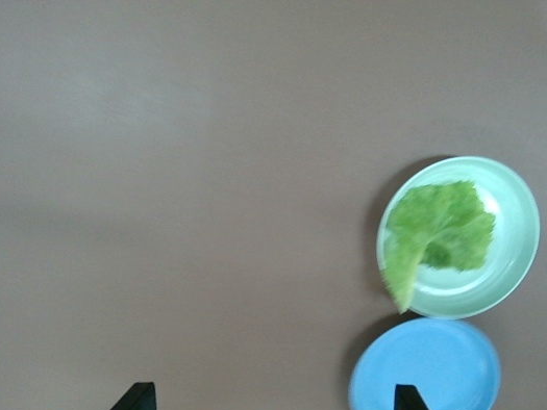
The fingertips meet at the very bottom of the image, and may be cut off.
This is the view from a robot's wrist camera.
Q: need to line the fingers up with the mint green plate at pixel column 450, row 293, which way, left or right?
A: Right
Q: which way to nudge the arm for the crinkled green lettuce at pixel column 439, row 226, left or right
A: Right
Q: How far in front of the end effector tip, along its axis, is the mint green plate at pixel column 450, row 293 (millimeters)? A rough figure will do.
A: Around 351 millimeters
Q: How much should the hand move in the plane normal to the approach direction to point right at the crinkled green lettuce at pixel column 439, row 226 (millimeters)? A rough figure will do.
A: 174 millimeters to the right and 68 millimeters up
